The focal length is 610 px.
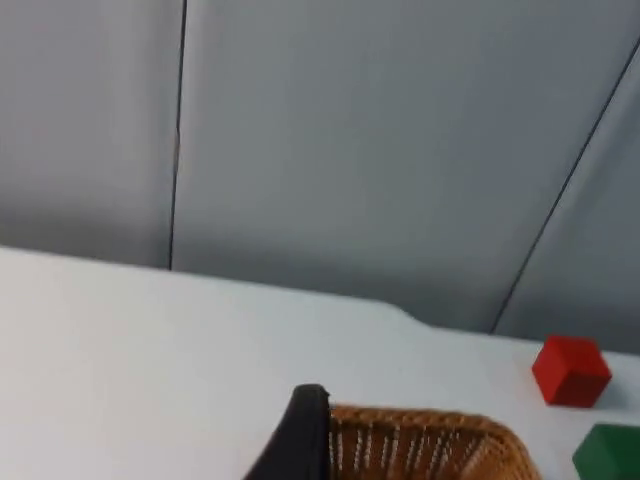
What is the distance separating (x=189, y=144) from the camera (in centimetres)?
63.2

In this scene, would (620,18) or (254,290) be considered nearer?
(620,18)

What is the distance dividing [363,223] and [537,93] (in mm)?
222

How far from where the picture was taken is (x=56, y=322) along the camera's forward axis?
22.81 inches

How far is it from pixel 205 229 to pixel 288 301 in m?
0.128

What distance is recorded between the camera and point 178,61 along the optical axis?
580mm

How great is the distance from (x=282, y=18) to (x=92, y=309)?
0.329 metres

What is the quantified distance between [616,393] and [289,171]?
42.3cm

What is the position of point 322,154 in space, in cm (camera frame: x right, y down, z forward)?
(-0.1, -10.1, 63.9)

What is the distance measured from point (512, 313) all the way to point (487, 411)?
196 mm

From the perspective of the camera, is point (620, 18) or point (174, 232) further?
point (174, 232)

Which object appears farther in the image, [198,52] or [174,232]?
[174,232]

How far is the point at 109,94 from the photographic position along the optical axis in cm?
59.9

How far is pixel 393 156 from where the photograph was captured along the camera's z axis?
2.098 feet

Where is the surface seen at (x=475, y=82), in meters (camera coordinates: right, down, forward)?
(0.145, -0.162, 0.590)

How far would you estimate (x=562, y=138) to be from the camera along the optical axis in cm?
62.6

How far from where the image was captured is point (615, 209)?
26.60 inches

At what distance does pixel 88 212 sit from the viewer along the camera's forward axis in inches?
26.91

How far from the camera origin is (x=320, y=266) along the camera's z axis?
727mm

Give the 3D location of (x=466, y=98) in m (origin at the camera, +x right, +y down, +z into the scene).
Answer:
(0.139, -0.149, 0.600)

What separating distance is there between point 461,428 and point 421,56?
0.334 m
